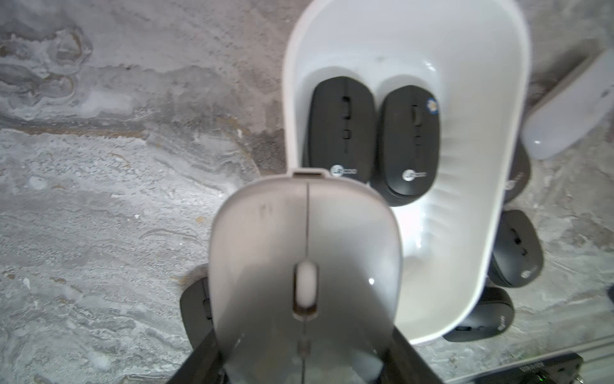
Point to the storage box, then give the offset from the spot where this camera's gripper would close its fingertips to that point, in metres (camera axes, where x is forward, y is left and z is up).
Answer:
(498, 172), offset (0.061, -0.143, 0.066)

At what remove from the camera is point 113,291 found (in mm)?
197

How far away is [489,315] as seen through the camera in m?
0.255

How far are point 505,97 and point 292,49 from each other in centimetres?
14.7

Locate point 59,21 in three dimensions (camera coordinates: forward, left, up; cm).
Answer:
(14.3, 16.0, 10.9)

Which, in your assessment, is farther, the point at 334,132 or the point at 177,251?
the point at 177,251

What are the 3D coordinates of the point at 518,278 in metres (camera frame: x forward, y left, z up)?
(0.245, -0.249, -0.088)

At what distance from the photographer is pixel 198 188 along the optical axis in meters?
0.186

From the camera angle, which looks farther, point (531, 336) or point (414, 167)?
point (531, 336)

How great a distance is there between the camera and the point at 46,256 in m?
0.180

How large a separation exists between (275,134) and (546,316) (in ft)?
1.541

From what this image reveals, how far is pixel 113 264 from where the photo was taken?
191 millimetres

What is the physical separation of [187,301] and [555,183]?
16.68 inches

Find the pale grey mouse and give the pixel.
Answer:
(303,253)

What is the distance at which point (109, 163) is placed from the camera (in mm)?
169

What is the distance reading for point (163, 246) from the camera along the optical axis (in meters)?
0.194

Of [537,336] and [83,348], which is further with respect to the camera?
[537,336]

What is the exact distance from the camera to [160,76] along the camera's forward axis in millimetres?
160

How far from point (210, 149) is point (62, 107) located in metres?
0.102
